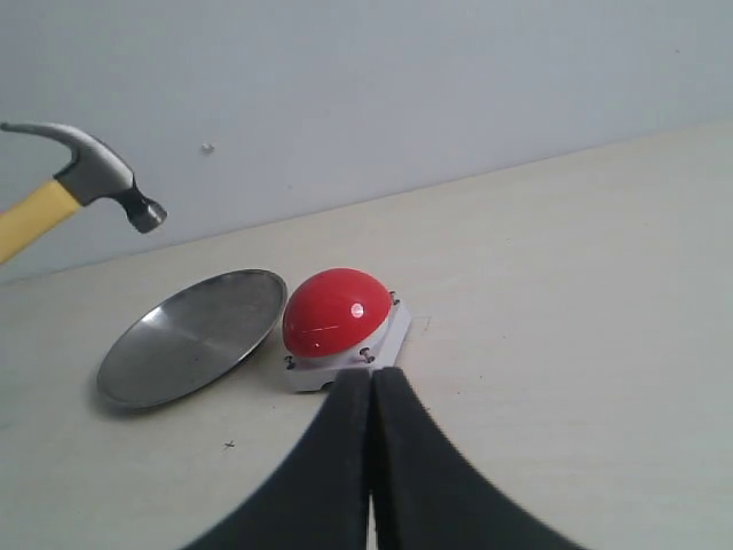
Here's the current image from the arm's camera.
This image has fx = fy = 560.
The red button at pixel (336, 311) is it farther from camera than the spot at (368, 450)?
yes
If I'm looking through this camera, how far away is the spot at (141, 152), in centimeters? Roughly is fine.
78cm
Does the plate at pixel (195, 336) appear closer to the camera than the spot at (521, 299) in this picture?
no
